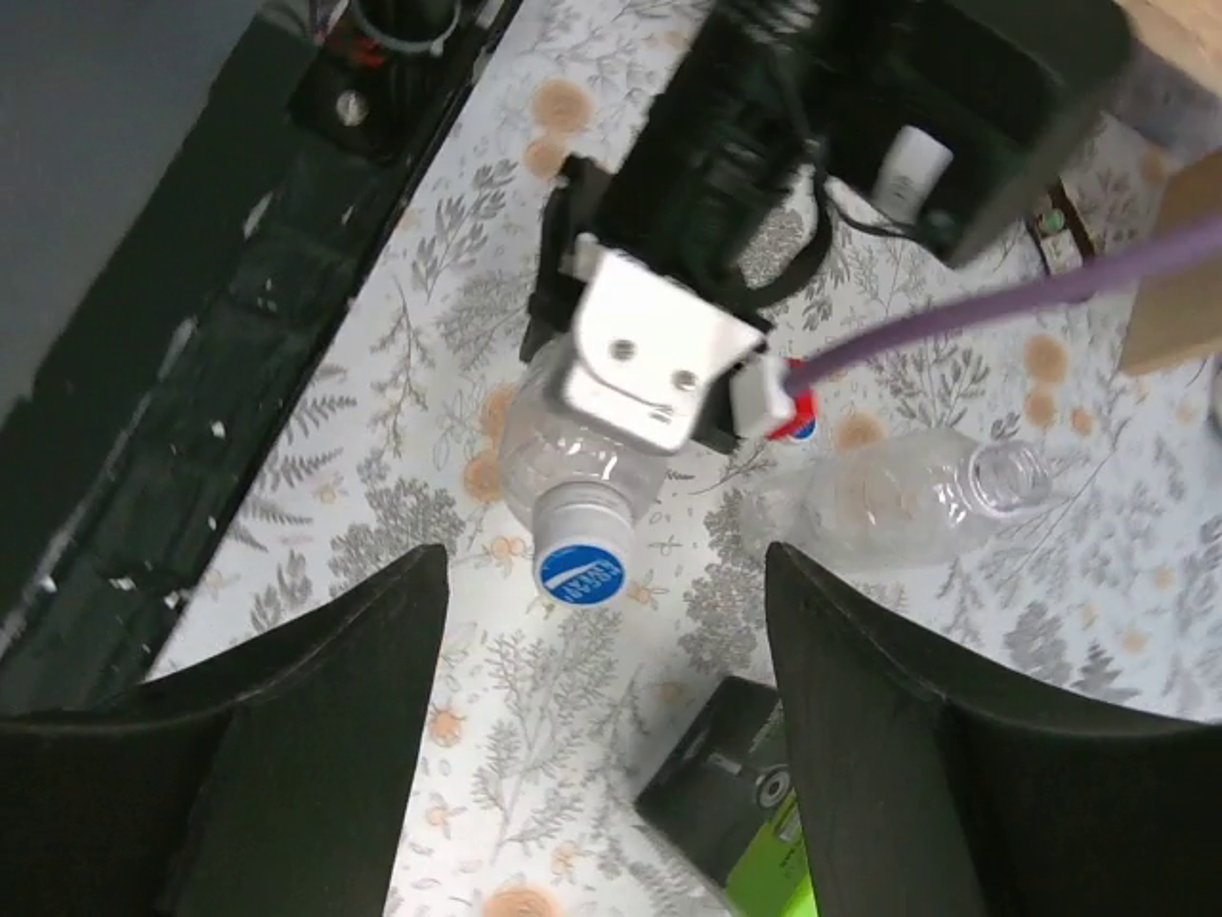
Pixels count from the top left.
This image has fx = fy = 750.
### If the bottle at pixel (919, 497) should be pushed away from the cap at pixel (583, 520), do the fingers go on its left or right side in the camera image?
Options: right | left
left

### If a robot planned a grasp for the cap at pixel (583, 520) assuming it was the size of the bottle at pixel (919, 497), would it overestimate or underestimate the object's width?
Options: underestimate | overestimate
overestimate

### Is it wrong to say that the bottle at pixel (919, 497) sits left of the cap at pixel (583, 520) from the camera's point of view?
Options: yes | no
yes

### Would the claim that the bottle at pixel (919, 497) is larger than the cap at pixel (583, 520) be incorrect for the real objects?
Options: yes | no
no

